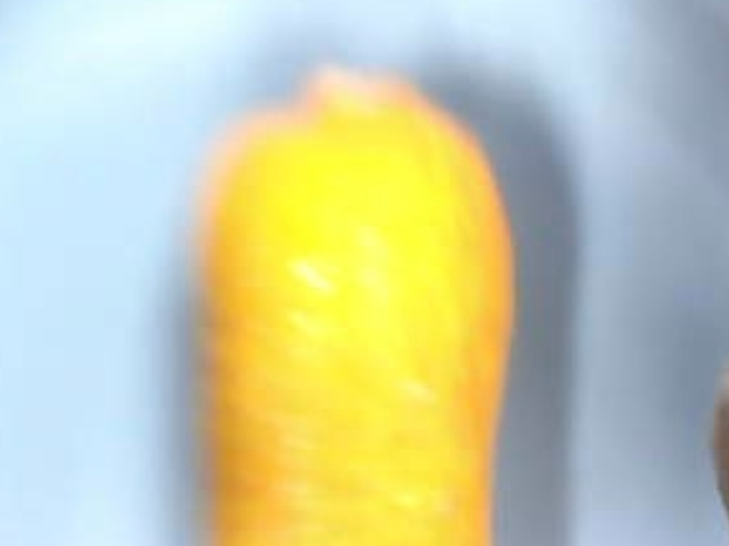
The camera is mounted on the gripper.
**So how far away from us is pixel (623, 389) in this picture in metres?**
0.160 m

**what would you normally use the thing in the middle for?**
It looks like a vegetable, probably corn or a carrot, so it would normally be eaten as food.

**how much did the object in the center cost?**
Can't tell its price from a photo.

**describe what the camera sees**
A blurry close-up of a rounded yellow-orange object, possibly corn or a carrot, on a pale bluish surface with a dark shadow beside it, plus a bit of something brown at the right edge.

